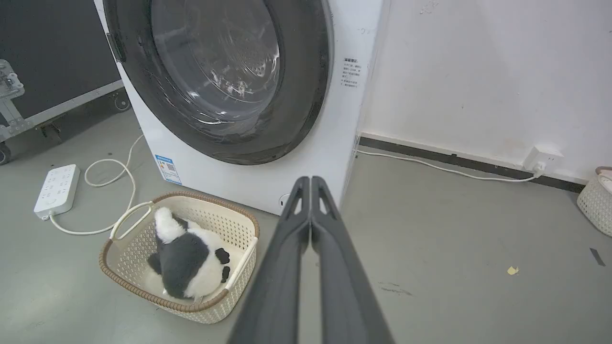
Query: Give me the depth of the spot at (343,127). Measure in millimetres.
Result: Approx. 460 mm
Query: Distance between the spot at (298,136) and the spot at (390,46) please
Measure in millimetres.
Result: Approx. 598 mm
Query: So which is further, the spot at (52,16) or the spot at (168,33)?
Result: The spot at (52,16)
